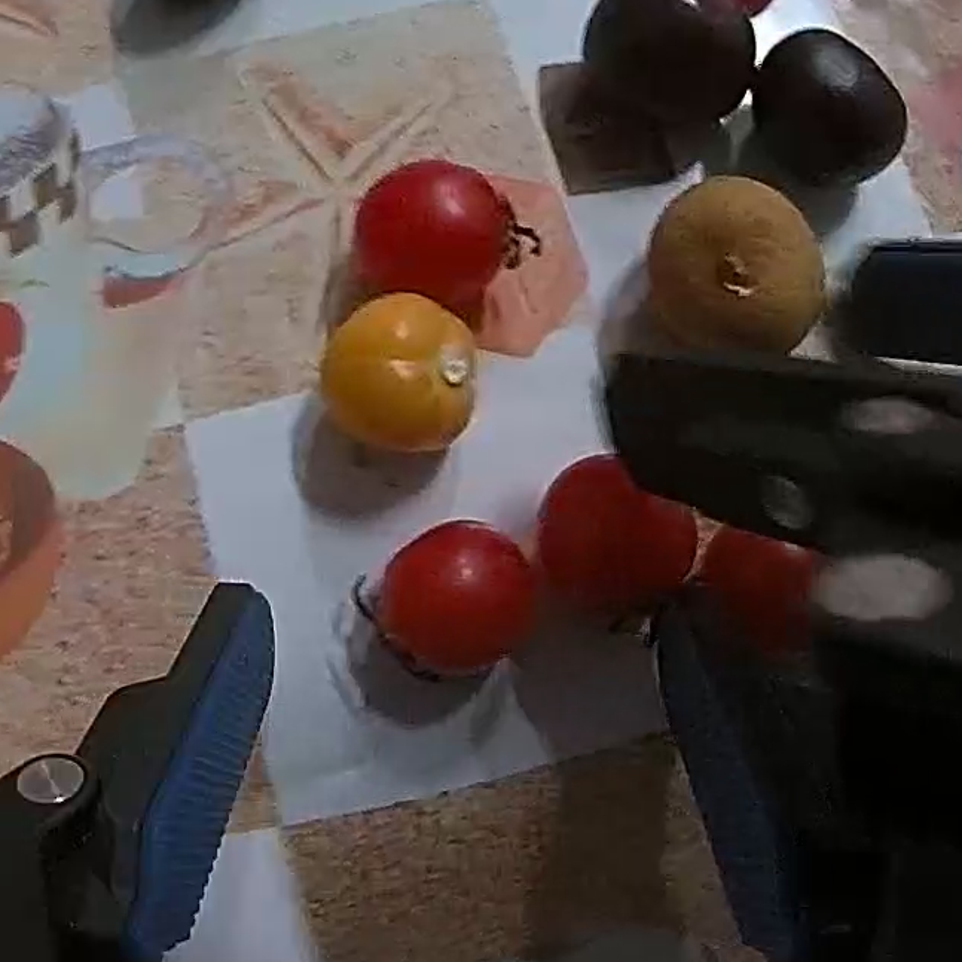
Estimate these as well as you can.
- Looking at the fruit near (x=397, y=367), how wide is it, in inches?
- Approx. 0.8 in
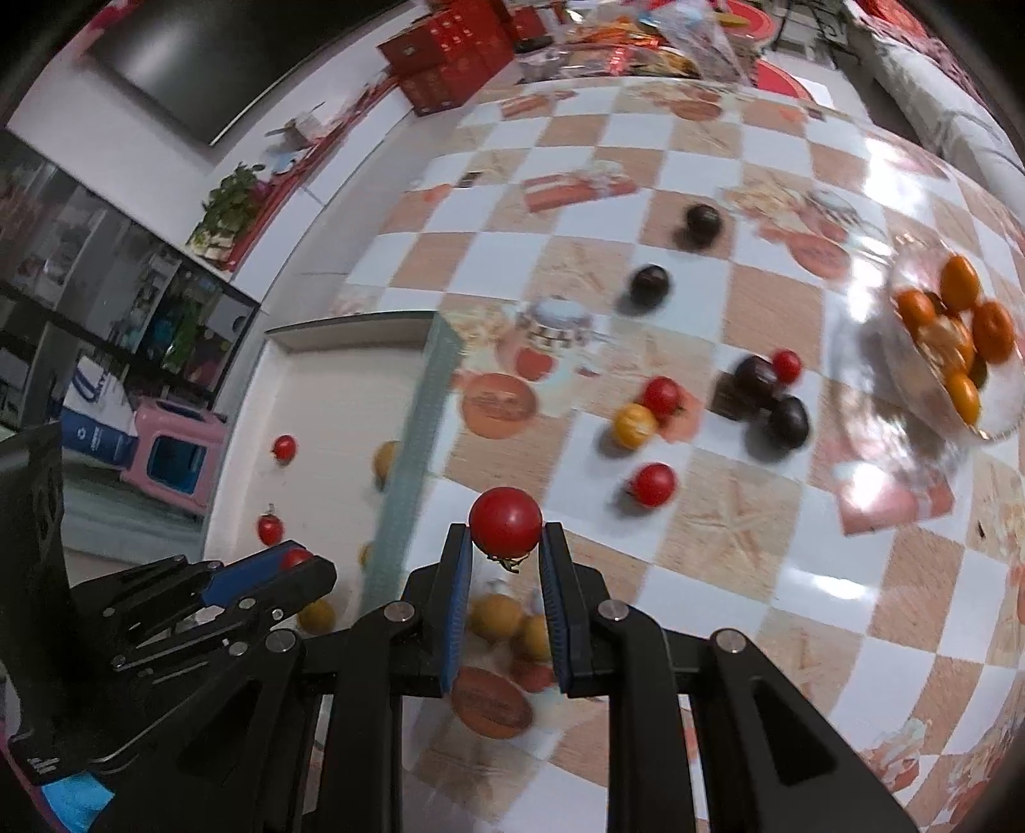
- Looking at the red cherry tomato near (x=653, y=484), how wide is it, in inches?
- Approx. 0.8 in
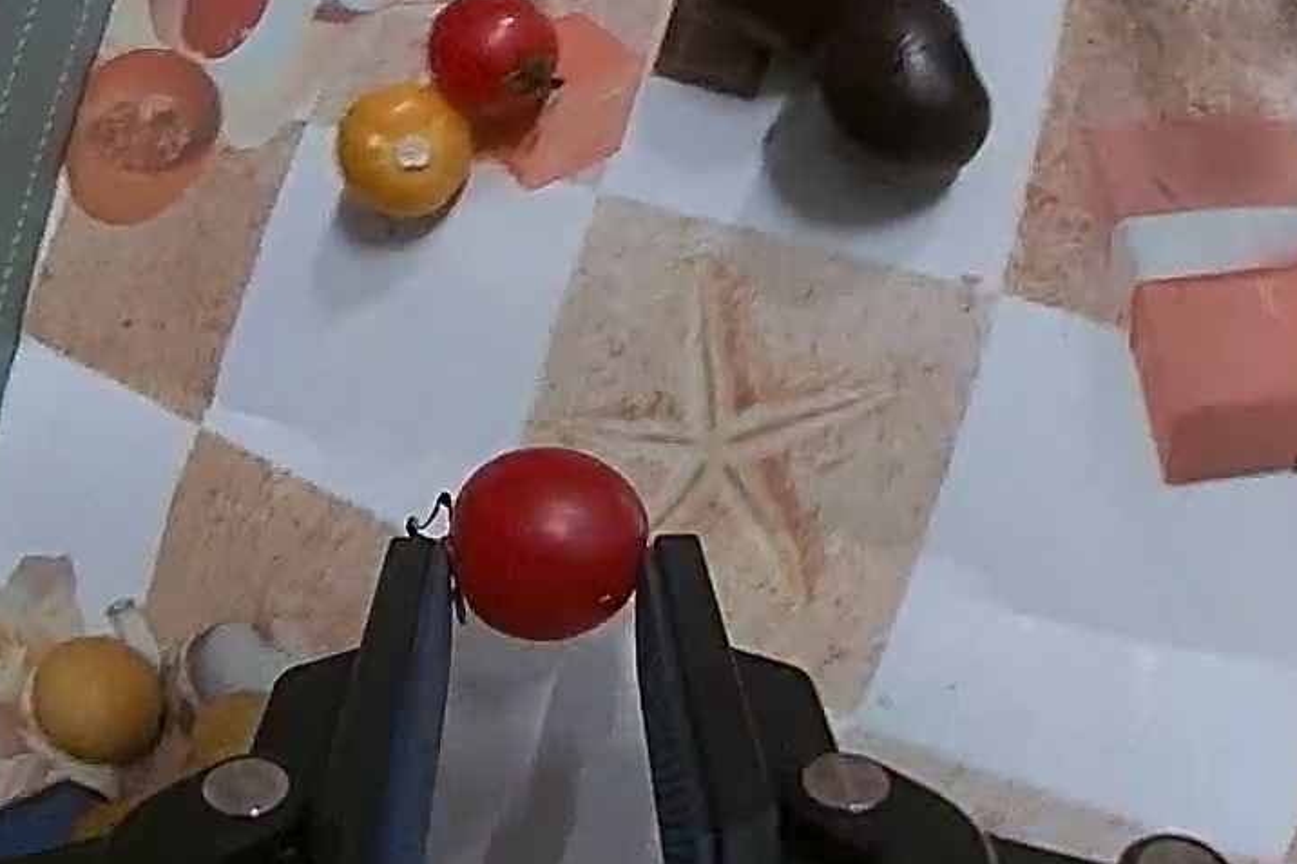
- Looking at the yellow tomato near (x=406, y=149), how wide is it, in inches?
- Approx. 0.9 in
